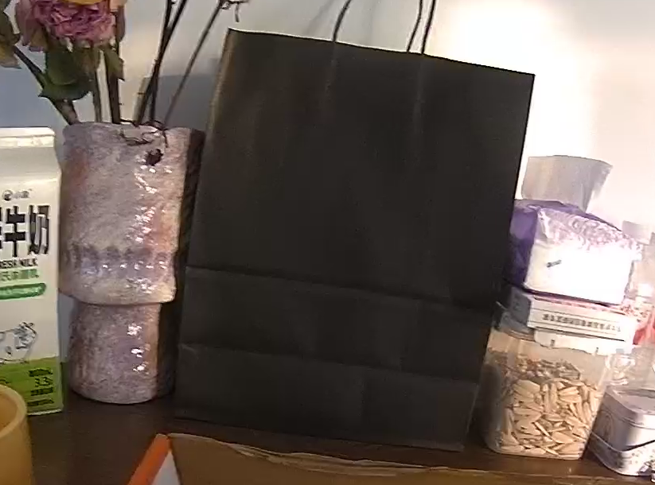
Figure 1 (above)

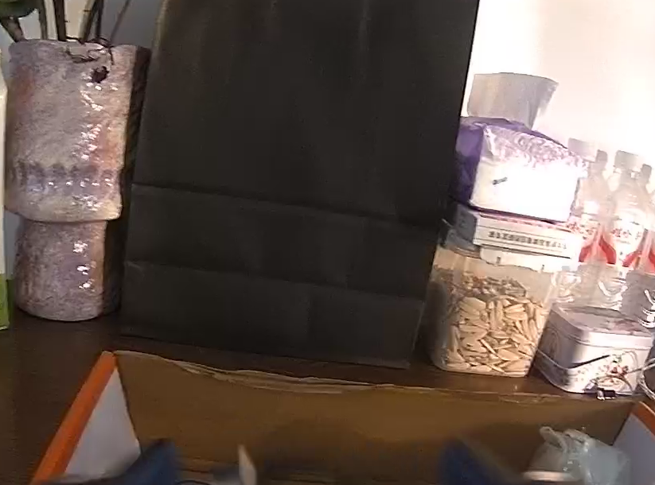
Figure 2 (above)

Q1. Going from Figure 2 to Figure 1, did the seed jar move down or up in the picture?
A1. Down

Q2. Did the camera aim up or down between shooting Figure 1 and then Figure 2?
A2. Down

